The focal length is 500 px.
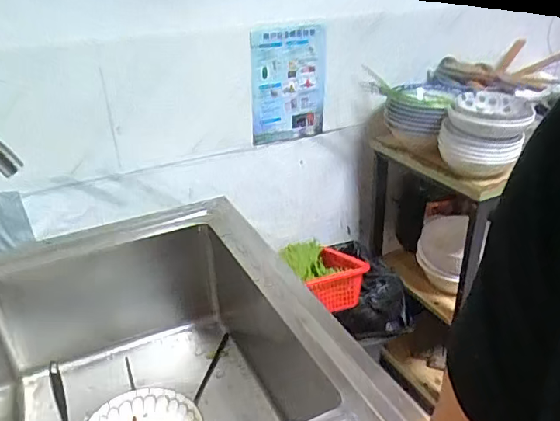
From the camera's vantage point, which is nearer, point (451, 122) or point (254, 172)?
point (451, 122)

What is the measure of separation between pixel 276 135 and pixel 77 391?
0.76m

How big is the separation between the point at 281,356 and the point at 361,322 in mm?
309

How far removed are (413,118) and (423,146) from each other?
76 mm

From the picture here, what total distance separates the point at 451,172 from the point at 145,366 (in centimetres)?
77.9

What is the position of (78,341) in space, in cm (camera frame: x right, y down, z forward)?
(-41.3, 26.8, 102.6)

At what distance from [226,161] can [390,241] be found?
65.0 centimetres

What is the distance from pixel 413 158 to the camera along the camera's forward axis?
1281 millimetres

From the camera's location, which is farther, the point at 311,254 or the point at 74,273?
the point at 311,254

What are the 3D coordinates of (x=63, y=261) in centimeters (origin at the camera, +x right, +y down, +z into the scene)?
(-39.5, 9.3, 91.2)

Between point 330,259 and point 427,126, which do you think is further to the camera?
point 330,259

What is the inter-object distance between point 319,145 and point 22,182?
74.8 centimetres

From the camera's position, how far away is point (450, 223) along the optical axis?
1422 mm

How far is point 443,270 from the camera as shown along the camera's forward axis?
1.42 metres

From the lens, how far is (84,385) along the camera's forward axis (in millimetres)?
957

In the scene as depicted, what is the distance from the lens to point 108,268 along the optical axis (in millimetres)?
970

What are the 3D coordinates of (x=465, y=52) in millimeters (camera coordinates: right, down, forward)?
(544, -462, 1465)

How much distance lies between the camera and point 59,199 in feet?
3.69

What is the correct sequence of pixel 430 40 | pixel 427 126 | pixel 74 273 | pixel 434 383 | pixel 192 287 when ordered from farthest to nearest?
pixel 434 383 → pixel 430 40 → pixel 427 126 → pixel 192 287 → pixel 74 273

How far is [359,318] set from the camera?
1.28 m

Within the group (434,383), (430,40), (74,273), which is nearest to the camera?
(74,273)

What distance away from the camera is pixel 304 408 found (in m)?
0.94

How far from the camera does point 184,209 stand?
101.7 cm
